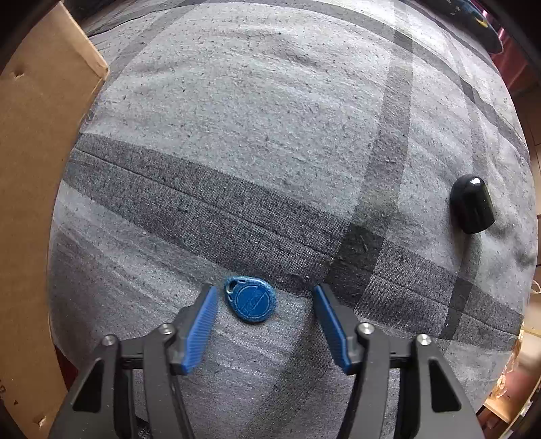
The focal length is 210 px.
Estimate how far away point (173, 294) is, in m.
0.12
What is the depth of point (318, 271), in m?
0.12
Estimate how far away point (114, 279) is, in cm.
12.0
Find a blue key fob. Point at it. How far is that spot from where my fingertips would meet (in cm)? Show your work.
Where the fingertips would meet: pixel (271, 283), depth: about 12.9 cm
Blue key fob: pixel (252, 299), depth: about 11.8 cm
Forward = object depth - fingertip depth = 11.8 - 12.9 = -1.1 cm
Right of the fingertips: about -1.2 cm
Down from the fingertips: about 0.7 cm
Total distance = sqrt(forward^2 + right^2 + down^2) = sqrt((-1.1)^2 + (-1.2)^2 + 0.7^2) = 1.8 cm
